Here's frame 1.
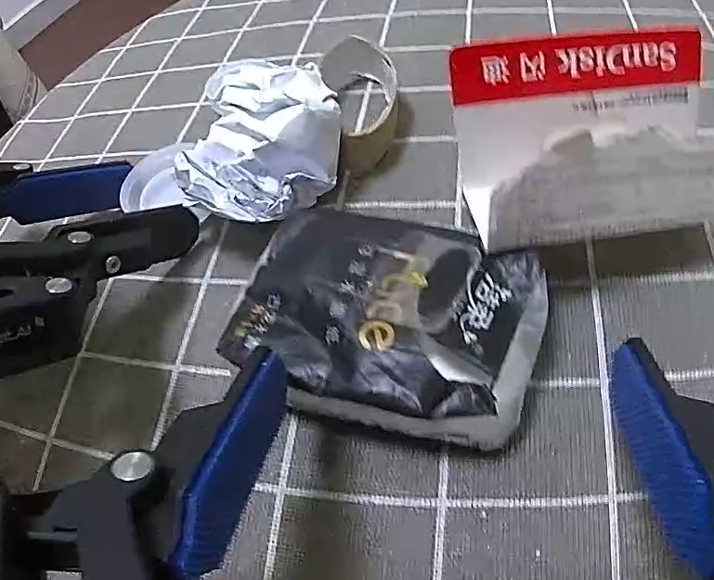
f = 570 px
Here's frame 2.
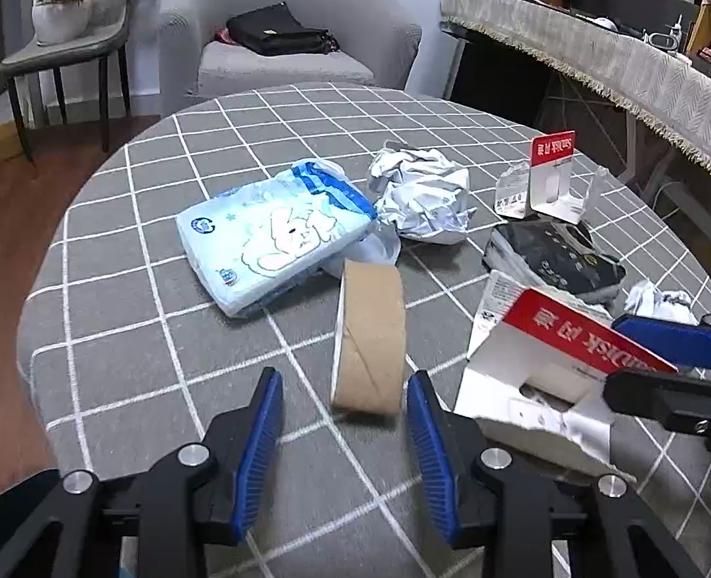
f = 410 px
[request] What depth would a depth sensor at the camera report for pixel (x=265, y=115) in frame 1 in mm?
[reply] Roughly 173 mm
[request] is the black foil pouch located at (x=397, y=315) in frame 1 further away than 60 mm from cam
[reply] Yes
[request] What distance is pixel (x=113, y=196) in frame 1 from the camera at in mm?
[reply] Roughly 207 mm
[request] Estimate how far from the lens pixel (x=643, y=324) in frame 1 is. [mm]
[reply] Roughly 146 mm
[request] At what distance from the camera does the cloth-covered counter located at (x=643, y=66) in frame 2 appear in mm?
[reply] Roughly 662 mm
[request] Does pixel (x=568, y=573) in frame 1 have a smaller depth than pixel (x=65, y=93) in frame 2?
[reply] Yes
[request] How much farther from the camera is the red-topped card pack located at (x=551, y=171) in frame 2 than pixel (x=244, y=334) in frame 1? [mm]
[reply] 93 mm
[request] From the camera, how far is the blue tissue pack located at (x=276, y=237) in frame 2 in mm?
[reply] Roughly 158 mm
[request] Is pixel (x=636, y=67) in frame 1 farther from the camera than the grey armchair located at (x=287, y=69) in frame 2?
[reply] No
